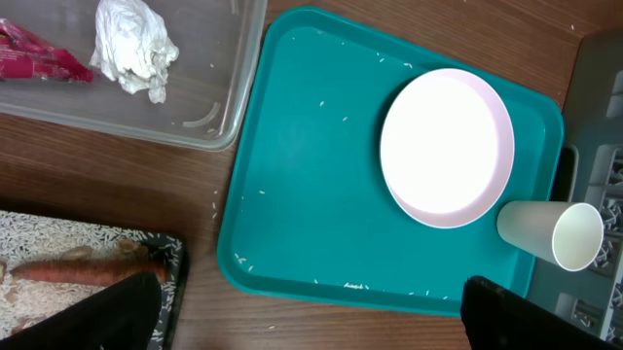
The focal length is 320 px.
**Give me the side offset to the red wrapper, measured from the fingertips.
(1) 9 inches to the left
(2) 9 inches to the right**
1

**left or right for the cup
(1) right
(2) left**
1

**The white tissue on the left side of the tool?
(1) No
(2) Yes**
2

**Guess how far the red wrapper is from the lens.
(1) 4 inches
(2) 16 inches
(3) 6 inches
(4) 10 inches**
4

